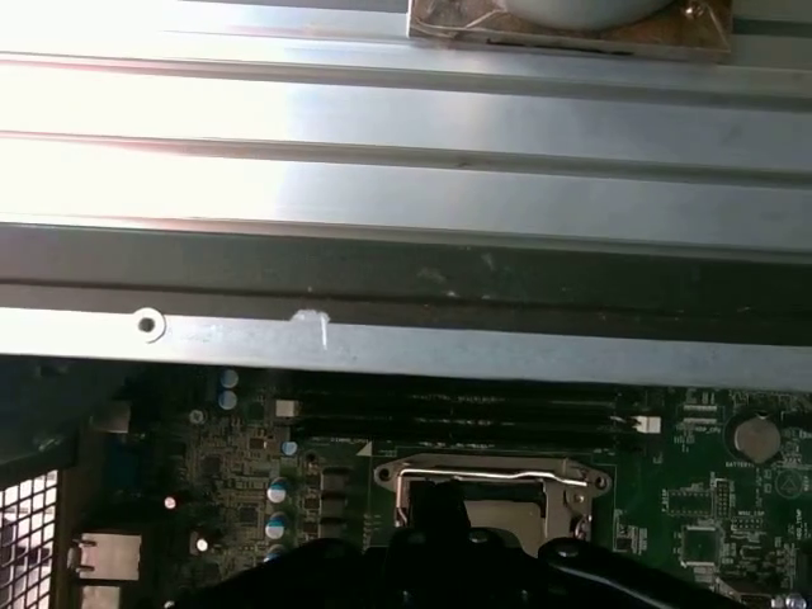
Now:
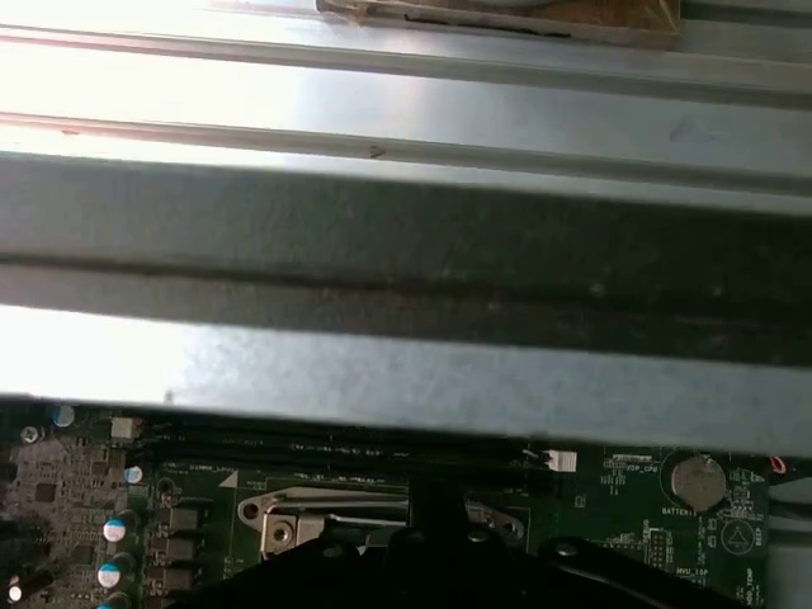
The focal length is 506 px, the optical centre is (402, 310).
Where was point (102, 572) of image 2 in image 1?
[269, 527]
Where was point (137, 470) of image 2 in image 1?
[293, 443]
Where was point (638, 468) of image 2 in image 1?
[705, 429]
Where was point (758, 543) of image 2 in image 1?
[805, 488]
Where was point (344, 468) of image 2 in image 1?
[461, 436]
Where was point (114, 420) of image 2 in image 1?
[273, 403]
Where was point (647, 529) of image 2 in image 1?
[713, 479]
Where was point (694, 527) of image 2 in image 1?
[753, 476]
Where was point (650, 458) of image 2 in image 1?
[715, 421]
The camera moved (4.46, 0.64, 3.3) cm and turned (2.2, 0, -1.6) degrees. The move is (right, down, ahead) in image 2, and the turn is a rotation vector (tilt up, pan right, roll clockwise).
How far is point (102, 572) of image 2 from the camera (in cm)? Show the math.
Same point in image 1: (269, 527)
Lens distortion: small
Without the rotation = (269, 527) rotated by (-2.2, 0, 1.6) degrees = (260, 546)
Shift in x = 260 - 102 = 158 px
Pixels from centre = 260 - 402 = -142 px
Depth = (focal length · move right - pixels from centre · move ahead) / shift = (506 · 4.46 - (-142) · 3.3) / 158 = (2256.76 - (-468.6)) / 158 = 2725.36 / 158 = 17.2 cm
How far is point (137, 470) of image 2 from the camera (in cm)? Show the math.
Same point in image 1: (293, 443)
Lens distortion: small
Without the rotation = (293, 443) rotated by (-2.2, 0, 1.6) degrees = (288, 461)
Shift in x = 288 - 137 = 151 px
Pixels from centre = 288 - 402 = -114 px
Depth = (focal length · move right - pixels from centre · move ahead) / shift = (506 · 4.46 - (-114) · 3.3) / 151 = (2256.76 - (-376.2)) / 151 = 2632.96 / 151 = 17.4 cm
